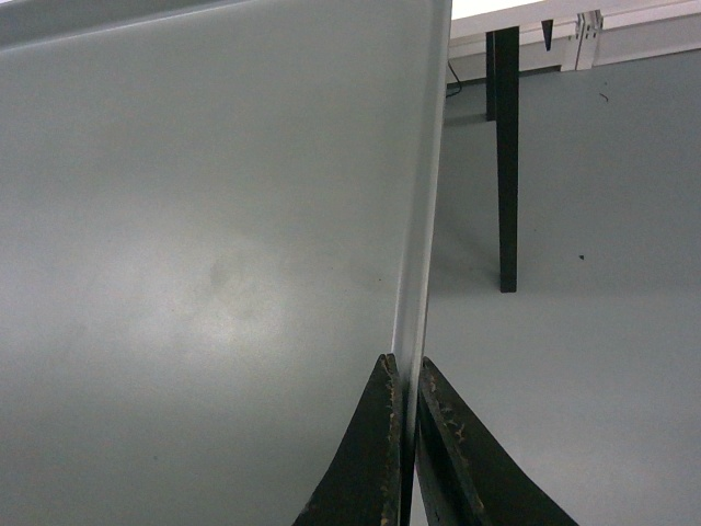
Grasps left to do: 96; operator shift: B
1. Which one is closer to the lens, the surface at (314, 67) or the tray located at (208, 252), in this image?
the tray located at (208, 252)
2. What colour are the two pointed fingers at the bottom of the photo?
Black
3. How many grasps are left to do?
96 grasps
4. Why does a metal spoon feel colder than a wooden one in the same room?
Metal conducts heat away from your hand faster than wood does.
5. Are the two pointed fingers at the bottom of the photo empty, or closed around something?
Closed around a thin edge
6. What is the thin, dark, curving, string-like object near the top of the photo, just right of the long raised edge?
Cable
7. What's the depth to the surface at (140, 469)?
4.5 inches
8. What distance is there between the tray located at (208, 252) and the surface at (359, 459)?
3.5 inches
